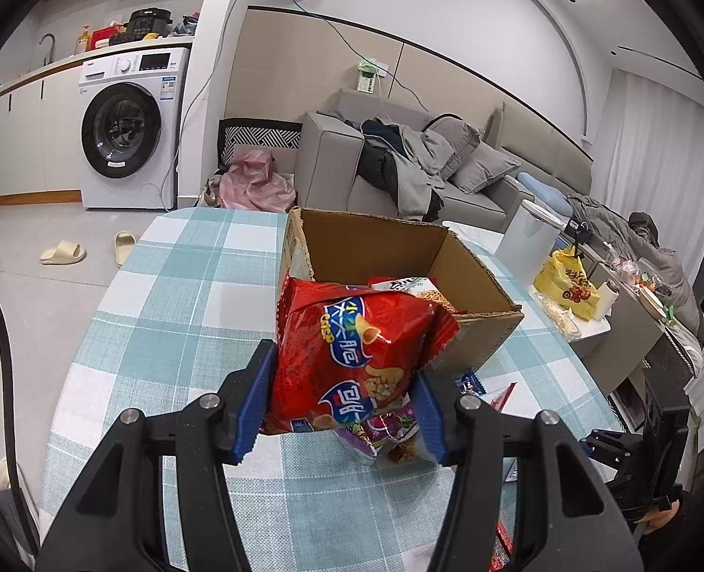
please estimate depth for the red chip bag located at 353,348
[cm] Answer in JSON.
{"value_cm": 9.3}
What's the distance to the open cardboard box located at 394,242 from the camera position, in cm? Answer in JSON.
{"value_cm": 43.5}
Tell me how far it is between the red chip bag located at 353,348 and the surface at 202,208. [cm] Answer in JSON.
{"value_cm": 63.2}
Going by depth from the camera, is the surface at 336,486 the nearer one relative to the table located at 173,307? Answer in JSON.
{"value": true}
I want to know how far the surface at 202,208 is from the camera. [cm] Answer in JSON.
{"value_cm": 58.0}
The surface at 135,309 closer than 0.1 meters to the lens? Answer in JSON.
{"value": false}
